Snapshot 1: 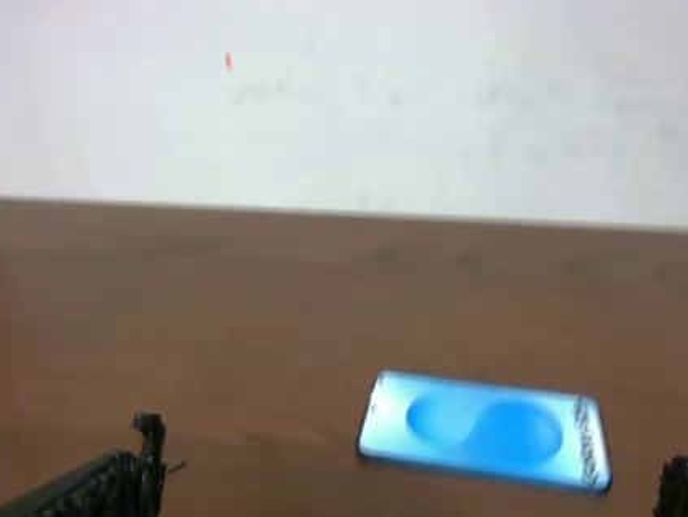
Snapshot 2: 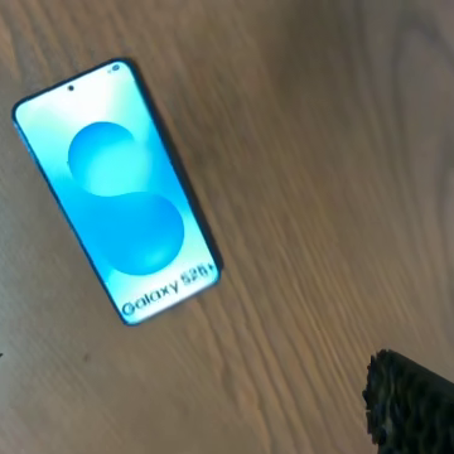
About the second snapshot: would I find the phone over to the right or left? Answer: left
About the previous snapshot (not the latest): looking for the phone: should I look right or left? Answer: right
